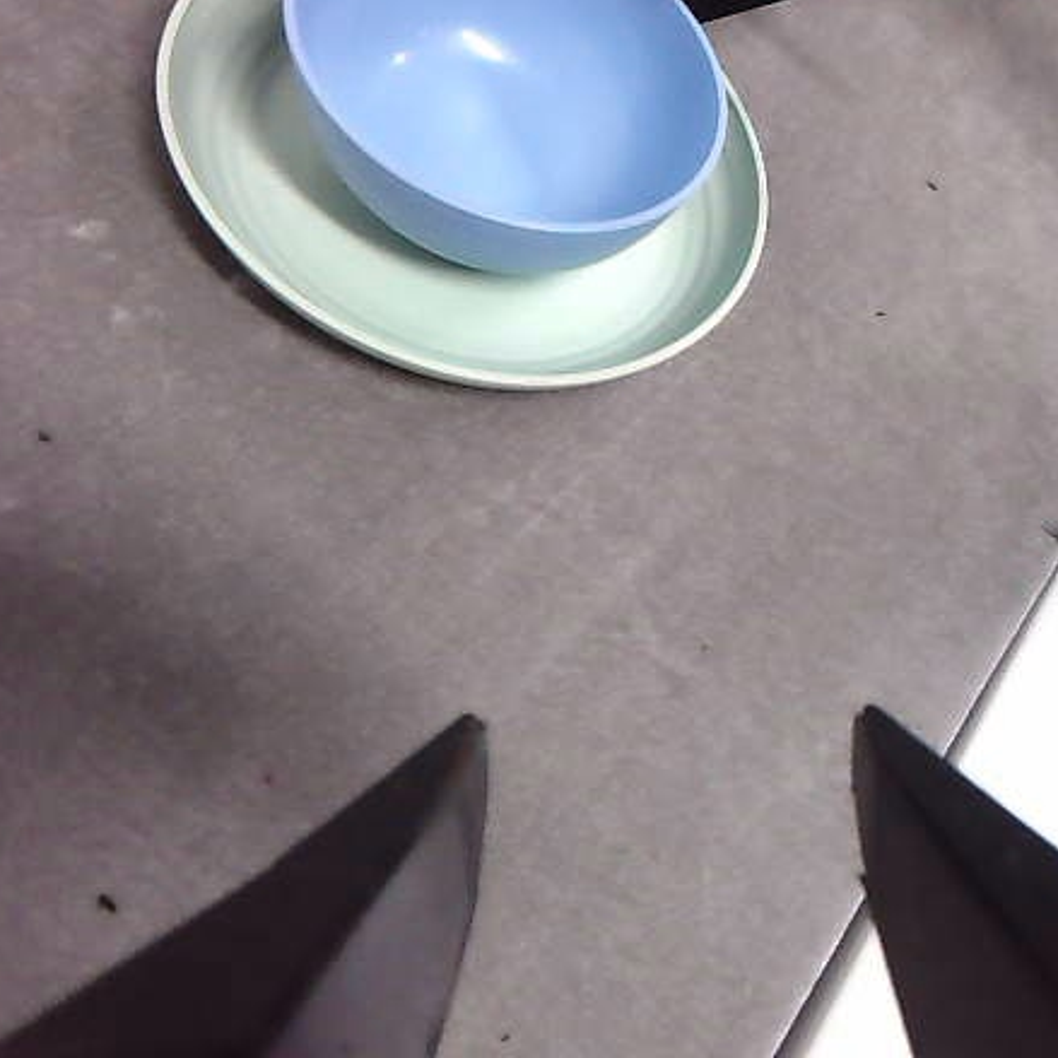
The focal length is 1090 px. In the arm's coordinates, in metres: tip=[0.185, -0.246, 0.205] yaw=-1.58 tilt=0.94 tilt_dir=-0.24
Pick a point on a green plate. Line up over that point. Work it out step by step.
Green plate: pixel (485, 324)
Where the gripper would land: (457, 975)
Error right in the picture ≈ -0.013 m, ignoring height (the point only appears right of the landing spot because of the viewpoint)
Error up in the picture ≈ 0.192 m
Picture right, in the arm's axes = (cos(yaw), sin(yaw)) = (cos(-1.58), sin(-1.58)) = (-0.009, -1.000)
Picture up, in the arm's axes = (-sin(yaw), cos(yaw)) = (1.000, -0.009)
Move = error right · picture right + error up · picture up = -0.013 · (-0.009, -1.000) + 0.192 · (1.000, -0.009) = (0.192, 0.011) m
New position = tip + move = (0.185, -0.246) + (0.192, 0.011) = (0.377, -0.235) m
Distance to move = √(0.192² + 0.011²) = 0.192 m
Lined up already (within 0.02 m)? 0.192 ≥ 0.02, so no
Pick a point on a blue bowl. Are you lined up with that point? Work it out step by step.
Blue bowl: pixel (500, 73)
Where the gripper would land: (457, 975)
Error right in the picture ≈ -0.019 m, ignoring height (the point only appears right of the landing spot because of the viewpoint)
Error up in the picture ≈ 0.298 m
Picture right, in the arm's axes = (cos(yaw), sin(yaw)) = (cos(-1.58), sin(-1.58)) = (-0.009, -1.000)
Picture up, in the arm's axes = (-sin(yaw), cos(yaw)) = (1.000, -0.009)
Move = error right · picture right + error up · picture up = -0.019 · (-0.009, -1.000) + 0.298 · (1.000, -0.009) = (0.298, 0.016) m
New position = tip + move = (0.185, -0.246) + (0.298, 0.016) = (0.483, -0.230) m
Distance to move = √(0.298² + 0.016²) = 0.298 m
Lined up (within 0.02 m)? 0.298 ≥ 0.02, so no
